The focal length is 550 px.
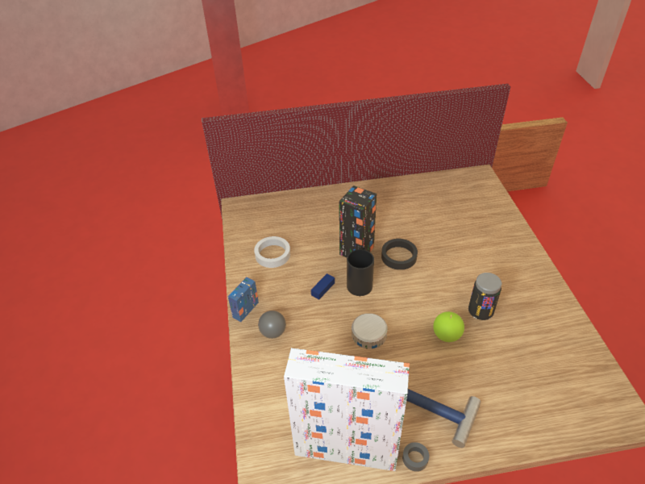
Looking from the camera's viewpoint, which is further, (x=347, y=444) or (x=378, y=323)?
(x=378, y=323)

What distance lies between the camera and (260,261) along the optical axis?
4.928 feet

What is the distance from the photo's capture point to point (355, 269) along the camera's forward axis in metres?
1.354

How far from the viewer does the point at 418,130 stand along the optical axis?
1663 millimetres

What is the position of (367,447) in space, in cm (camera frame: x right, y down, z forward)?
(8.5, 38.8, 104.6)

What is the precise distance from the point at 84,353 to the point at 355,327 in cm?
144.8

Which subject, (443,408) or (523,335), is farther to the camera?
(523,335)

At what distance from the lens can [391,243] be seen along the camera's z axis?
1.527m

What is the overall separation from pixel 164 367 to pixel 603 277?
1.947 metres

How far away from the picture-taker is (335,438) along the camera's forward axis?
1.043 m

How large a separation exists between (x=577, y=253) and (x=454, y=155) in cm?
119.1

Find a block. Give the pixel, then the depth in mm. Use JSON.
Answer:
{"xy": [322, 286], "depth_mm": 1420}

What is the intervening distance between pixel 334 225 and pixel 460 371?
0.569 m

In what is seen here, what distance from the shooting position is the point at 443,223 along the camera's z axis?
161.1 cm

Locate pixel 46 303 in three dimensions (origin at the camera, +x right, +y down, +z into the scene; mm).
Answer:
(-1230, 275, 2462)

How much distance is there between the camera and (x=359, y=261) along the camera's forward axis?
4.680ft

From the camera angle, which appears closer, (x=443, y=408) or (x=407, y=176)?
(x=443, y=408)

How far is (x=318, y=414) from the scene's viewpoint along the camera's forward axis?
0.989 m

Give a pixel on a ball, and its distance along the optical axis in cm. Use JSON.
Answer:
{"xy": [272, 324], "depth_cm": 129.1}
